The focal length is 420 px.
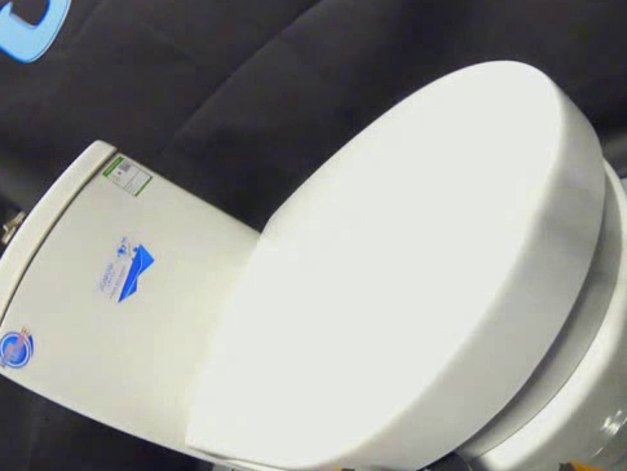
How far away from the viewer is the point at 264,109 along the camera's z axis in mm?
727

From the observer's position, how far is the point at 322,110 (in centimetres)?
69.3

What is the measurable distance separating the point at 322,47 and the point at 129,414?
0.618 meters

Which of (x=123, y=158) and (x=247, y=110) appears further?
(x=247, y=110)

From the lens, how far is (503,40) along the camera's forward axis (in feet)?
1.657

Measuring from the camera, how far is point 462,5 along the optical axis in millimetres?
488

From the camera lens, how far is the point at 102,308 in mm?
462

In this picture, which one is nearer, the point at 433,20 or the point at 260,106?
the point at 433,20

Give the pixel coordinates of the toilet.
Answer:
[586,386]

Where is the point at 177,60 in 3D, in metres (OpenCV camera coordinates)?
(-0.277, -0.368, 0.692)

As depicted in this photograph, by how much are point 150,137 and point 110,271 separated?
47.7 centimetres

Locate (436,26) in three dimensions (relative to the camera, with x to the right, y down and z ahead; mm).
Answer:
(143, -351, 526)

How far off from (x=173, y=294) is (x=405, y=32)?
509 mm

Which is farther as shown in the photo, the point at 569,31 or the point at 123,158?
the point at 123,158

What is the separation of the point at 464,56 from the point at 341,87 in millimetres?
198

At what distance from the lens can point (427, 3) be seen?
50.2cm

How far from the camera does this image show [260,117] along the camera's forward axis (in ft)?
2.428

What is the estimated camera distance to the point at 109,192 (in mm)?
534
